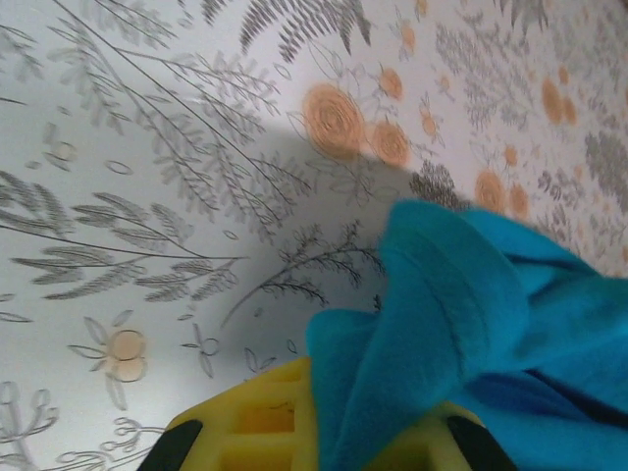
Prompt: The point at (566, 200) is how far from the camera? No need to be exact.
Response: ~36 cm.

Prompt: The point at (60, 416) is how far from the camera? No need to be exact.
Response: ~11 cm.

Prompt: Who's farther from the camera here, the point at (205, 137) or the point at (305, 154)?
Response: The point at (305, 154).

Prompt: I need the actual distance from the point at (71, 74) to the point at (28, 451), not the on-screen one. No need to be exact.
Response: ~12 cm.

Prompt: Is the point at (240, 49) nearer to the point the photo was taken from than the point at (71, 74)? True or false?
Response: False.

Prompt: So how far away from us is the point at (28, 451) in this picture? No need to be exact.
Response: ~11 cm.

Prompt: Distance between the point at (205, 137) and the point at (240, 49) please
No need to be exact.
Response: ~5 cm.

